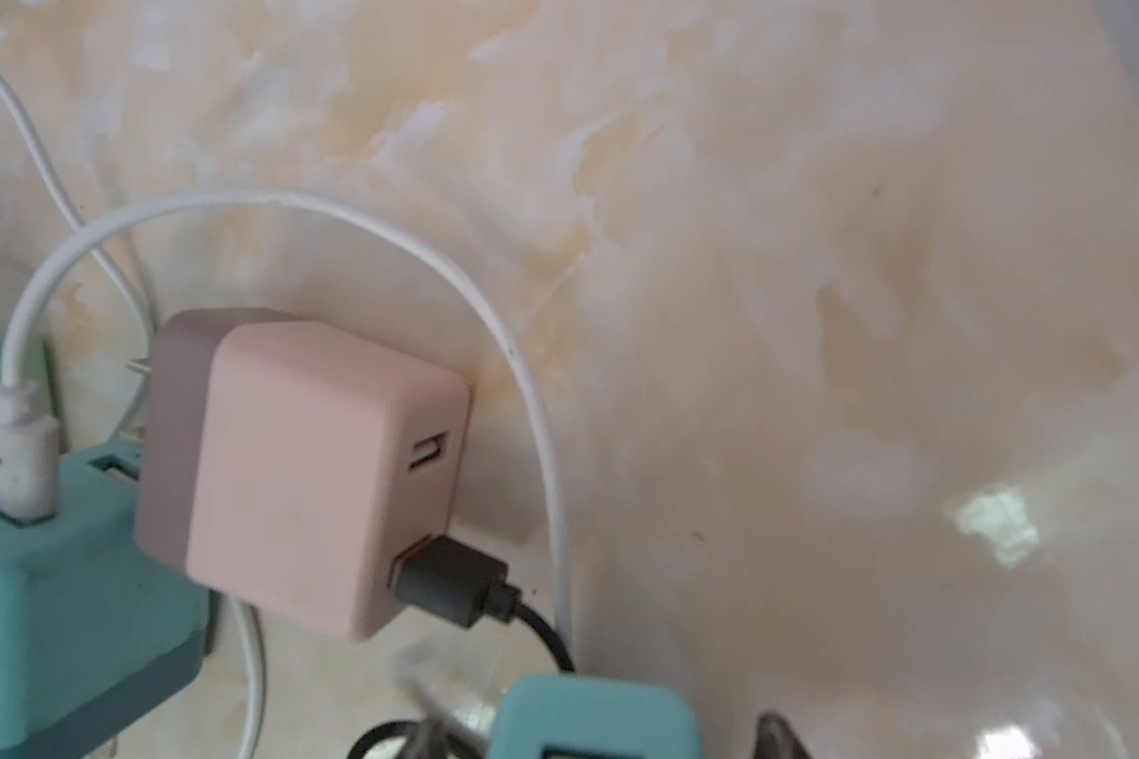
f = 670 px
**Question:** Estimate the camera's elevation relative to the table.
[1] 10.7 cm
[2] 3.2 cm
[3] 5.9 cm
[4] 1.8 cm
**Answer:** [1] 10.7 cm

